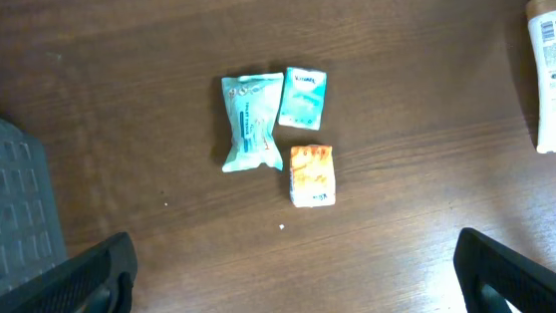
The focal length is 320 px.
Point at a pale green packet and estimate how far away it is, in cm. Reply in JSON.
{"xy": [251, 92], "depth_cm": 39.5}
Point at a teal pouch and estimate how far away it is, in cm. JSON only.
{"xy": [304, 90], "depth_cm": 41.1}
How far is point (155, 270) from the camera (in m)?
0.410
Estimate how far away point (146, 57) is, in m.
0.431
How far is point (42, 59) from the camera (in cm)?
42.1
